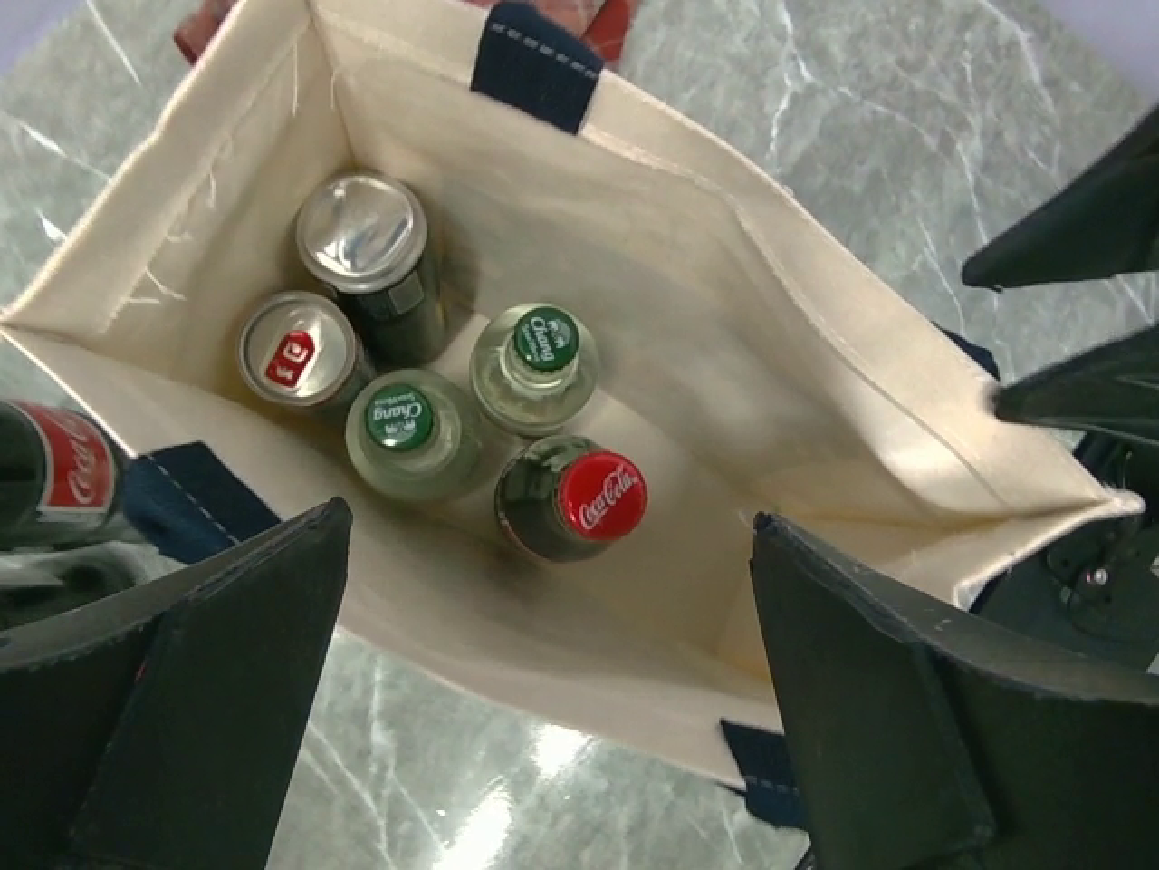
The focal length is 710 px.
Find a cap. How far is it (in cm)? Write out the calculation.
Pixel: (602, 488)
Endpoints: (559, 503), (645, 489)
Size in the image = sqrt((645 - 559)^2 + (503 - 489)^2) = 87 px
Real size: about 2.6 cm
Distance = focal length * real size / size in the image = 710 * 2.6 / 87 = 21.2 cm
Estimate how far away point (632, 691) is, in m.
0.232
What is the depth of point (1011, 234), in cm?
27.7
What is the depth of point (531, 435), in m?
0.363
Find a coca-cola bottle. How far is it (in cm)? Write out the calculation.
Pixel: (62, 463)
Endpoints: (64, 410), (64, 546)
Size in the image = 546 - 410 = 136 px
Real size: about 5.6 cm
Distance = focal length * real size / size in the image = 710 * 5.6 / 136 = 29.2 cm
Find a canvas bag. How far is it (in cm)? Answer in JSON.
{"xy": [774, 381], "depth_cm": 32.8}
